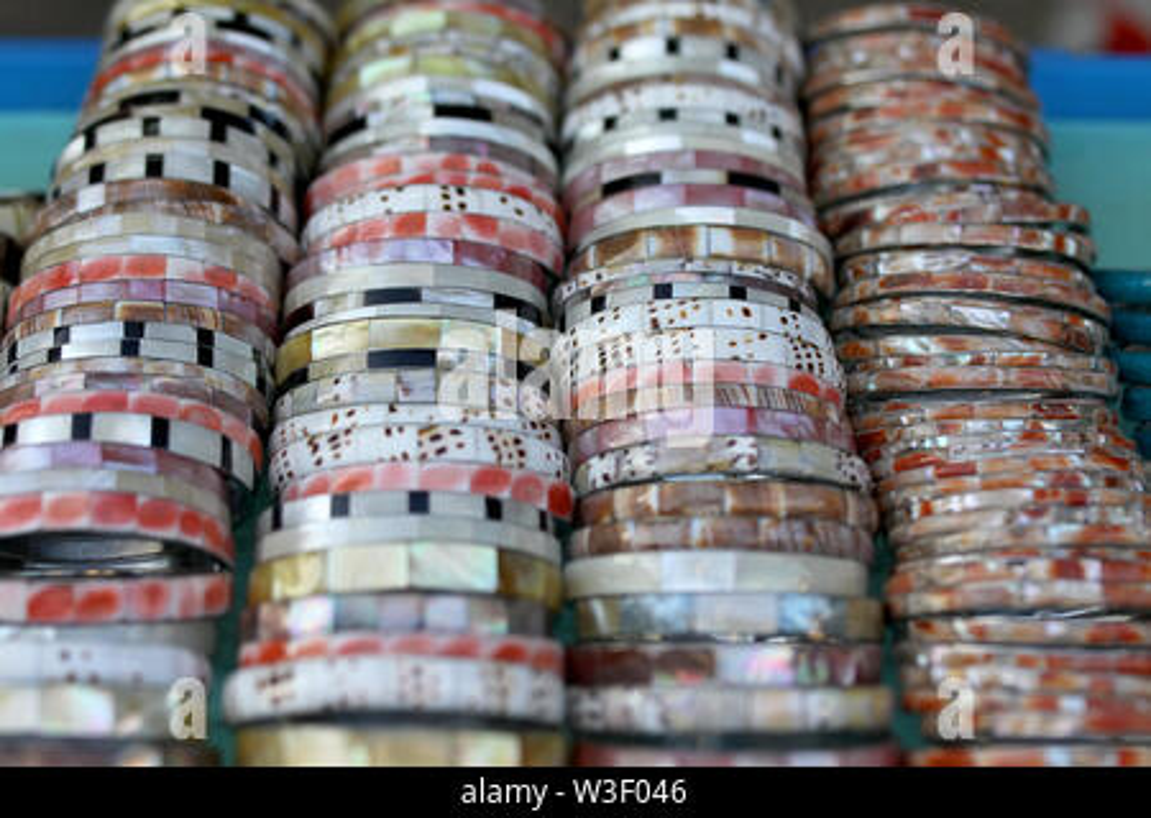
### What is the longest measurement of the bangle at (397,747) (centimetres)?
7 centimetres

